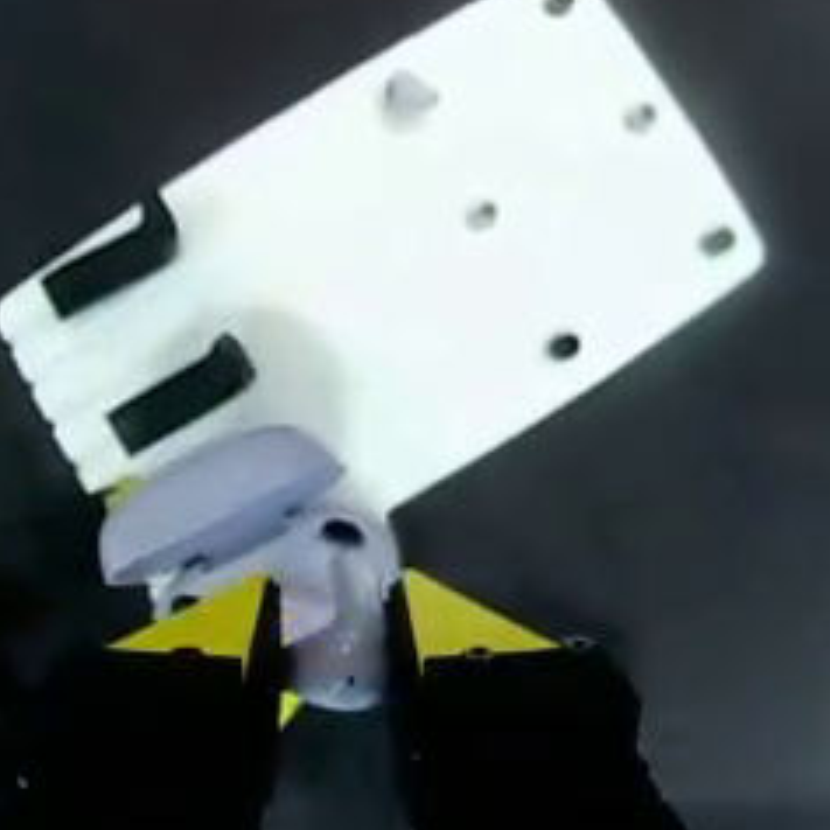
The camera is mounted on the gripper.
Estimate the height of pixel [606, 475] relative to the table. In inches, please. 0.0 inches.
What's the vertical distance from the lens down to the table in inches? 11.5 inches.
